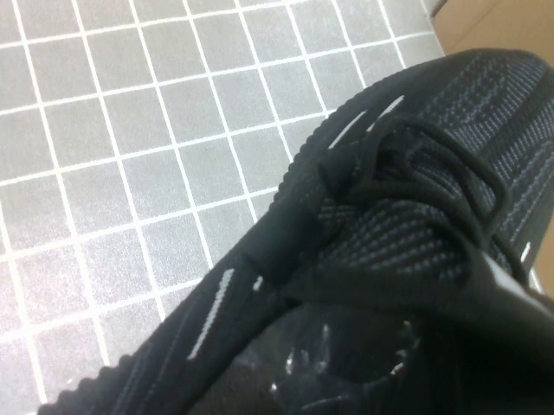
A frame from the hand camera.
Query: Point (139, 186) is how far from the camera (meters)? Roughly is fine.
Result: 0.36 meters
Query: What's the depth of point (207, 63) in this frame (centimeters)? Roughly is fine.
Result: 39 centimeters
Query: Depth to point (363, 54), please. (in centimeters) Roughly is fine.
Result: 42 centimeters
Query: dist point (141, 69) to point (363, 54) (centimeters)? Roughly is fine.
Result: 18 centimeters
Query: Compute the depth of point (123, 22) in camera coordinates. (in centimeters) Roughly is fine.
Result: 39 centimeters
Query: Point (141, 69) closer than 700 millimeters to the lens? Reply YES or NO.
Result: YES
